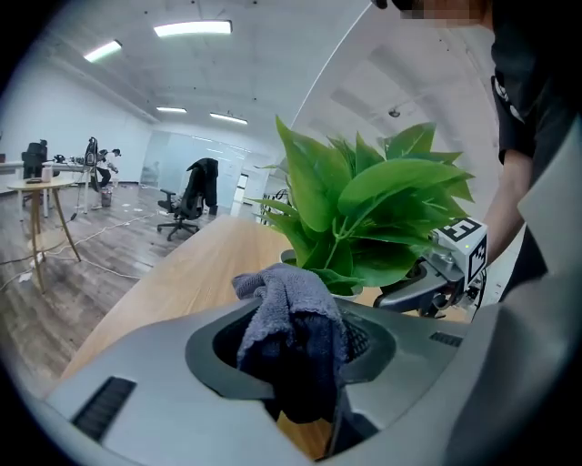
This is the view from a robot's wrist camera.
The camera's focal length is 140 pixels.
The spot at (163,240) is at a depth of 1.41 m.
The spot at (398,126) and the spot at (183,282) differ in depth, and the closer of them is the spot at (183,282).
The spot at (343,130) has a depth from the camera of 3.51 m.
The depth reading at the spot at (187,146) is 3.64 m.
